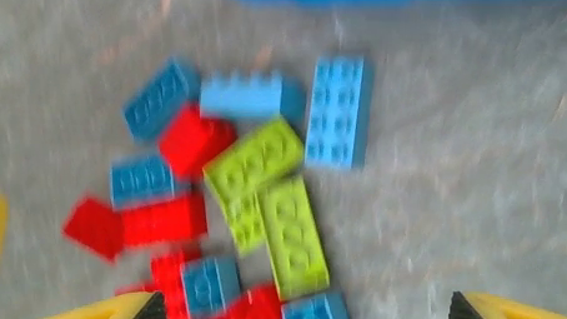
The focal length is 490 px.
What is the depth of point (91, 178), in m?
0.418
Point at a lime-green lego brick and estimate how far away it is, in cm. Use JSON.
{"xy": [301, 272], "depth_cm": 29.5}
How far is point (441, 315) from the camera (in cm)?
26.6
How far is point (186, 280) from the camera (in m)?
0.326
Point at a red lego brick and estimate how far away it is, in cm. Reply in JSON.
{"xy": [195, 139], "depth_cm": 32.5}
